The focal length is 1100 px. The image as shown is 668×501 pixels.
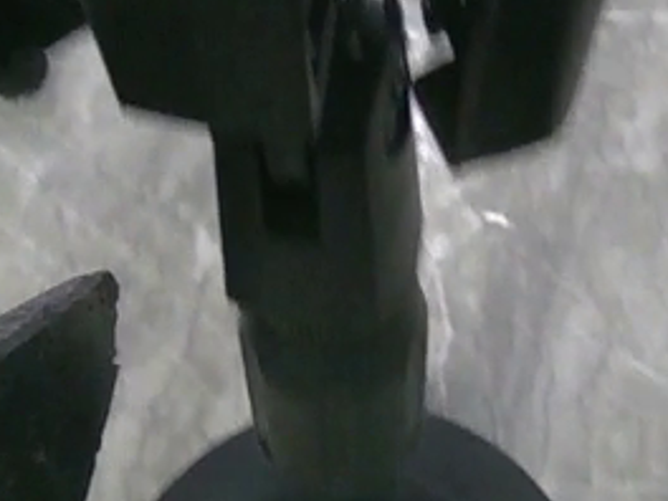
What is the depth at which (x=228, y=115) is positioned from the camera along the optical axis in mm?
73

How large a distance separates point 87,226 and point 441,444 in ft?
0.41

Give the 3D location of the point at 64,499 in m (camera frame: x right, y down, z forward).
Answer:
(-0.031, 0.029, 0.135)

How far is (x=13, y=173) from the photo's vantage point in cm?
33.4

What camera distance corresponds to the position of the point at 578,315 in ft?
0.98

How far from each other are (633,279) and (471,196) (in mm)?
54

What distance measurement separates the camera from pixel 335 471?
0.502 feet

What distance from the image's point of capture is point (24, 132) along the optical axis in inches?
13.50

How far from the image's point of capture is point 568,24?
6.6 cm

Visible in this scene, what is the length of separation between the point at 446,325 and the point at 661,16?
0.15 meters

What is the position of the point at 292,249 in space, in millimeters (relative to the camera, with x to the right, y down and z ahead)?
(-4, 0, 111)

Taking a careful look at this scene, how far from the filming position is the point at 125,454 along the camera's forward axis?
0.28 meters

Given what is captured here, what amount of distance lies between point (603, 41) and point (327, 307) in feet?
0.88

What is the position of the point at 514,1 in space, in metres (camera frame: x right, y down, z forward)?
(0.011, -0.015, 0.063)

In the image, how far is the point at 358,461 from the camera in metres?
0.15

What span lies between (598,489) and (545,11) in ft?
0.74

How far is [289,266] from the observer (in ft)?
0.37
